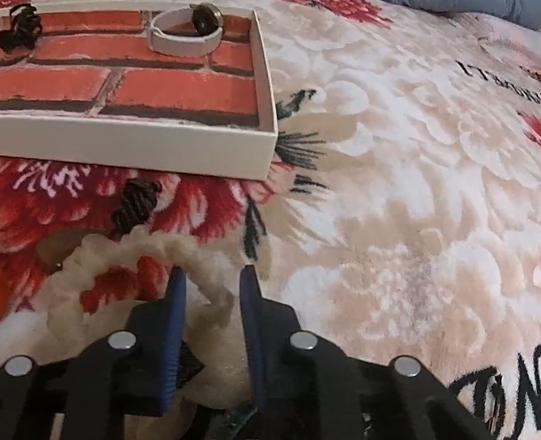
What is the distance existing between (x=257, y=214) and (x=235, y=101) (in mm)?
104

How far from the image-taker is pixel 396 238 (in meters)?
0.194

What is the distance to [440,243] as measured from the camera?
0.636 feet

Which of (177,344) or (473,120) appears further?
(473,120)

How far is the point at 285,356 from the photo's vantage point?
79mm

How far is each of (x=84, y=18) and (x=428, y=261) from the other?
40.6 cm

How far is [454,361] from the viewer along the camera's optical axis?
145mm

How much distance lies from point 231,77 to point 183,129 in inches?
5.07

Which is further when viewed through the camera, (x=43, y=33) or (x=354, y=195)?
(x=43, y=33)

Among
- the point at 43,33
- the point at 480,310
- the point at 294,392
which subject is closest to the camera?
the point at 294,392

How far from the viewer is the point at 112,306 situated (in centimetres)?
13.7

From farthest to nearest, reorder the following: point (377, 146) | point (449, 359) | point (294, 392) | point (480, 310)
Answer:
point (377, 146), point (480, 310), point (449, 359), point (294, 392)

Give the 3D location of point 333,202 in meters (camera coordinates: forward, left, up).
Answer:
(0.205, -0.038, 0.010)

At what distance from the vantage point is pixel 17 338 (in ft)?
0.370

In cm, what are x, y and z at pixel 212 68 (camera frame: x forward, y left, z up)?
(27.6, 4.8, 13.1)

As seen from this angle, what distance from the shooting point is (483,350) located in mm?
150

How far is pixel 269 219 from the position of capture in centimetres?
19.0

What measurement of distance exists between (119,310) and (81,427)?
3.71 inches

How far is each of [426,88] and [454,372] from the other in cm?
29.6

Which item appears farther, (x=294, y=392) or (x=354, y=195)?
(x=354, y=195)

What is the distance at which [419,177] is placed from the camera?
0.757ft

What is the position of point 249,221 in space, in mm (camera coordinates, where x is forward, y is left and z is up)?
(186, 11, -1)

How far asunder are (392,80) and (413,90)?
0.024m
